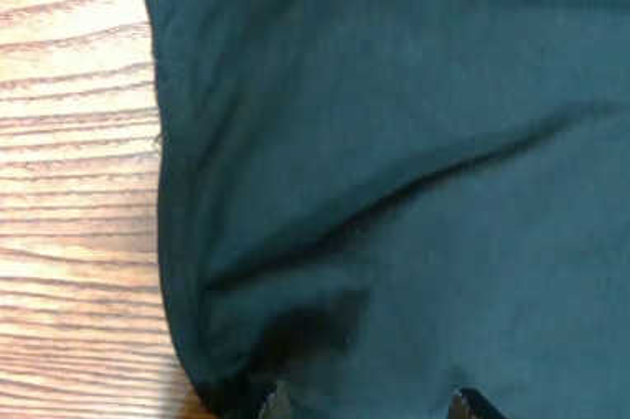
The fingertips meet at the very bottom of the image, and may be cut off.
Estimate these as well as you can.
Is the gripper more to the left than the black garment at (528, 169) is? Return a boolean.

true

How far must the jaws travel forward to reach the level of the black garment?

12.6 cm

